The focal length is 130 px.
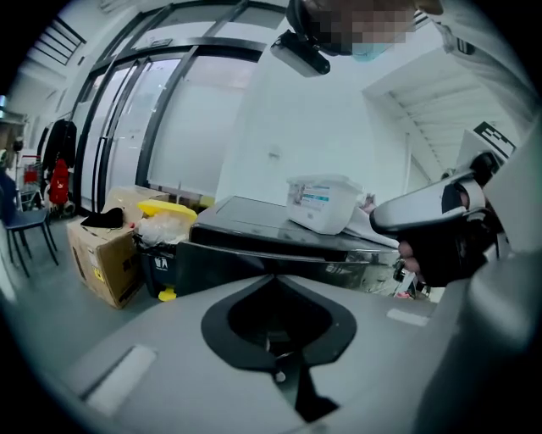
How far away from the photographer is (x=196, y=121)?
3.344ft

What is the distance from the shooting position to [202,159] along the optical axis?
3.647ft

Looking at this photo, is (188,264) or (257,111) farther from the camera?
(257,111)

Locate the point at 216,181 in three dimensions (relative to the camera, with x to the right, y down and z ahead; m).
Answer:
(-0.550, -0.325, 1.179)

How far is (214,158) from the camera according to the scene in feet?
3.703

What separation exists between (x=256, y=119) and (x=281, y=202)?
69.1 cm

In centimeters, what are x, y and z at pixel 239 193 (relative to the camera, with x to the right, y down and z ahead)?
(-25.4, -16.3, 95.7)

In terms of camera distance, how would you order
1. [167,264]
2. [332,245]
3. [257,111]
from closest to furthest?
[332,245] → [167,264] → [257,111]

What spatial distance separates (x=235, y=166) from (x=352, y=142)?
3.745 ft

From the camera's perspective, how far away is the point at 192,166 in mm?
1108

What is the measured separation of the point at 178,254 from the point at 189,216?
685mm

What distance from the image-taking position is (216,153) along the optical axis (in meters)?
1.119

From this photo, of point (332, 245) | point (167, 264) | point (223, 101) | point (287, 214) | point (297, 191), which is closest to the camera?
point (332, 245)

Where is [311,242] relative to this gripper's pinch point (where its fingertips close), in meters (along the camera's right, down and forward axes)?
(0.037, -0.022, 0.035)

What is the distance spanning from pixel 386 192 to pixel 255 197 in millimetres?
1592

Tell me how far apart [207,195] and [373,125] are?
199.2cm

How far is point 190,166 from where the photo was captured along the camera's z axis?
3.621 ft

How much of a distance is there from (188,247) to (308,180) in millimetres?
209

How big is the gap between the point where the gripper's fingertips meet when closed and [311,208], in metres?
0.139

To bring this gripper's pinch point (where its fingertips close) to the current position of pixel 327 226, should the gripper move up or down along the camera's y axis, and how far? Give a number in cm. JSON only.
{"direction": "up", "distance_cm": 3.5}

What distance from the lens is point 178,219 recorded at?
626mm

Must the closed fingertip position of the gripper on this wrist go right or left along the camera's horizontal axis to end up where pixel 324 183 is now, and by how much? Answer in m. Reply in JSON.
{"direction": "right", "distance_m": 0.074}

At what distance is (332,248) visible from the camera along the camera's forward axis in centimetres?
14.3

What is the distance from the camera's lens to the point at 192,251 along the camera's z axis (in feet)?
0.329

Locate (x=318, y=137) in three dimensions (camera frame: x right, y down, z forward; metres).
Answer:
(0.394, -0.671, 0.984)

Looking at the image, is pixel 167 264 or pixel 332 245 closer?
pixel 332 245

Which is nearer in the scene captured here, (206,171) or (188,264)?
(188,264)
